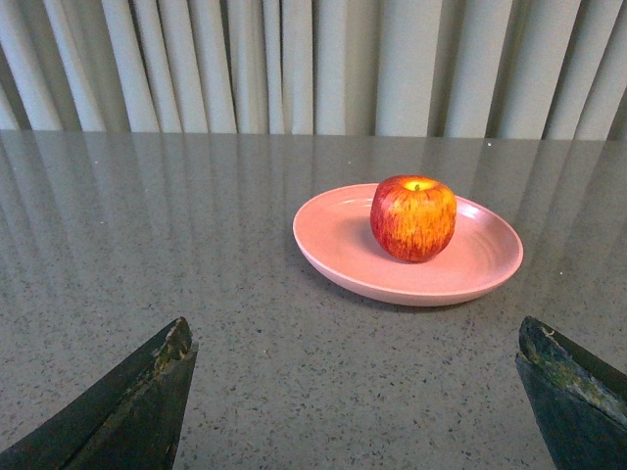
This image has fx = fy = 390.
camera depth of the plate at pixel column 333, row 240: 37 cm
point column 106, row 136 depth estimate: 68 cm
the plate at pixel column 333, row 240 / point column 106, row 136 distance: 53 cm
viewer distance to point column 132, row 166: 55 cm
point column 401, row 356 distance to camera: 25 cm
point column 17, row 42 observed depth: 64 cm
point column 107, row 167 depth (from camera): 55 cm
